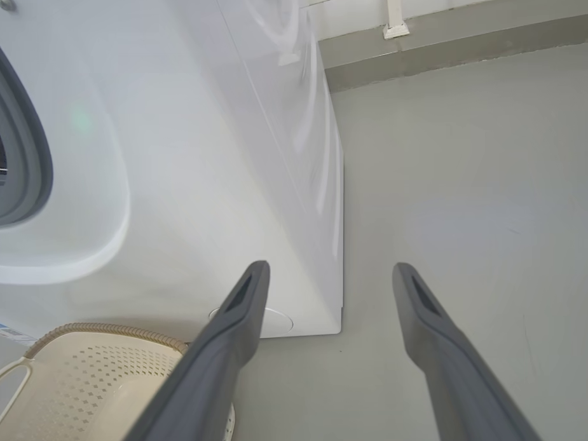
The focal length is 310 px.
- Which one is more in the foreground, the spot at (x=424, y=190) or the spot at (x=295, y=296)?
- the spot at (x=295, y=296)
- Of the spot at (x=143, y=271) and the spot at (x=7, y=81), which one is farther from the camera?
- the spot at (x=143, y=271)
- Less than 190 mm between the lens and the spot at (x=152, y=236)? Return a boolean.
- false
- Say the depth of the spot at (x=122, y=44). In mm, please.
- around 159 mm
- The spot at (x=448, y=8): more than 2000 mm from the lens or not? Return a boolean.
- false
